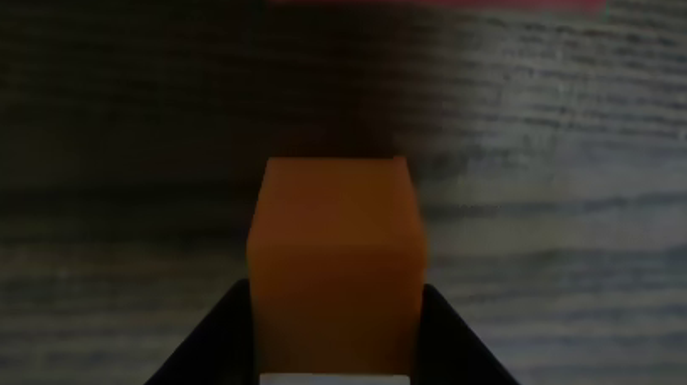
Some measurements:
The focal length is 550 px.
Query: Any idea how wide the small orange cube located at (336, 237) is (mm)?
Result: Approximately 25 mm.
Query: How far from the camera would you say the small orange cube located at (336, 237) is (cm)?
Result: Estimated at 8 cm.
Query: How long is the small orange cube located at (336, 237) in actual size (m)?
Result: around 0.04 m
